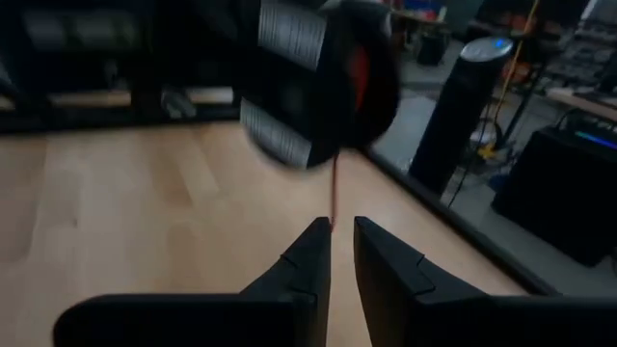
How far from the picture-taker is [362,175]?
1.890 feet

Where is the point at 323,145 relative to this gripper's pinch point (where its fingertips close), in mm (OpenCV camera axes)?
(-5, -32, 29)

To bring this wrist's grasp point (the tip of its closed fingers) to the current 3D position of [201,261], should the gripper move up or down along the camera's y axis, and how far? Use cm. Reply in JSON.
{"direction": "down", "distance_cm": 7.9}

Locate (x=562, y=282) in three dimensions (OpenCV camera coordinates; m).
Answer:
(1.264, 0.543, 1.558)

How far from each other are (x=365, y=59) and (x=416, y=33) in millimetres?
5964

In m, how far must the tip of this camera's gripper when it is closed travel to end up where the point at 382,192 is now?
0.446

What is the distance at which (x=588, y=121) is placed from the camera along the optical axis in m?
1.991

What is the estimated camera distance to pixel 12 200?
0.376 m

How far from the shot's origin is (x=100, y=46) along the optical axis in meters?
0.144

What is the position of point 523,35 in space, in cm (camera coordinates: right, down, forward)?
(146.8, -96.9, 214.6)

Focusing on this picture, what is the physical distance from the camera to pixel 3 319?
26.6 centimetres

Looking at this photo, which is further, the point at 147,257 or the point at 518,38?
the point at 518,38

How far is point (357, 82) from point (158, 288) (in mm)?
297

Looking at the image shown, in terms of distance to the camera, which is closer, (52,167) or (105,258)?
(105,258)

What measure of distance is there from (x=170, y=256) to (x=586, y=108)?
2.387 metres

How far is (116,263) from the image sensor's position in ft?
1.083

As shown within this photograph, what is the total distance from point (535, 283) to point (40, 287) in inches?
22.11

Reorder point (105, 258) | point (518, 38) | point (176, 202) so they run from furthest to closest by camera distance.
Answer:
1. point (518, 38)
2. point (176, 202)
3. point (105, 258)

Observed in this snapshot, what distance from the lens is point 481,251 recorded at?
0.455 metres

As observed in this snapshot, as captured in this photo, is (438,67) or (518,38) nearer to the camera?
(518,38)

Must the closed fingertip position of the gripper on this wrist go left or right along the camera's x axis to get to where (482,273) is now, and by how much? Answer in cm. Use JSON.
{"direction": "right", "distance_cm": 22.1}

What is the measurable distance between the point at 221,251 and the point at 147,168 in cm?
20.7

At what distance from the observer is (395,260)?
71 mm

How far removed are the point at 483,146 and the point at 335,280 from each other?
2.409 meters

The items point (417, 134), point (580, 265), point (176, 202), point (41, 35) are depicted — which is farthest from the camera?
point (417, 134)

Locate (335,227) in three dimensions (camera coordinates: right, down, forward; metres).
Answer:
(0.034, 0.075, 0.443)

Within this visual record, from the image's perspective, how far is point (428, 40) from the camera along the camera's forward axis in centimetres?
521.0
